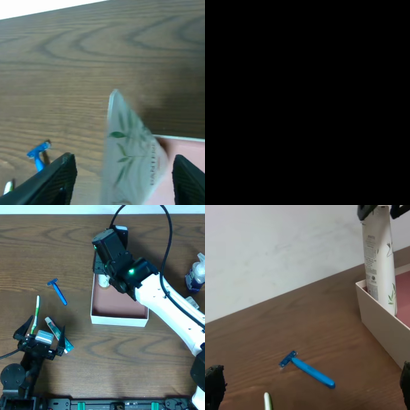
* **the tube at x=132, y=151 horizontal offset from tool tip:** Right by 0.7 cm
